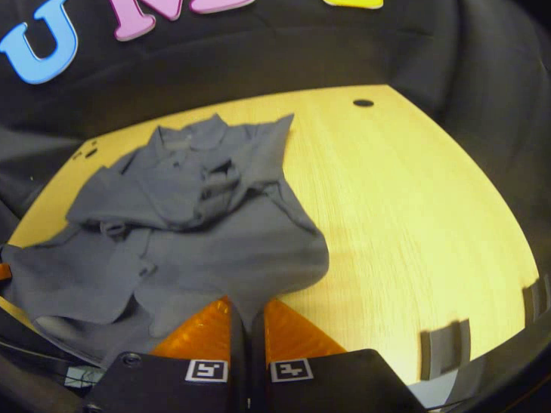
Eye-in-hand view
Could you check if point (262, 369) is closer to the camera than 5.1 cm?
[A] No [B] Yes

A

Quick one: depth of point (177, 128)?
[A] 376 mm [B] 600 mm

B

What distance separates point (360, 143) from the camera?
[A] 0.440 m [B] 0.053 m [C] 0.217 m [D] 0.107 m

A

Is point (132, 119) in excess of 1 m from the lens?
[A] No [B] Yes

A

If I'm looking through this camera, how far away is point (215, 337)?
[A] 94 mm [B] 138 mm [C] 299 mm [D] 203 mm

A

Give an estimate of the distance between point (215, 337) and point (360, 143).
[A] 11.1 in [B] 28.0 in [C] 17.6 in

C

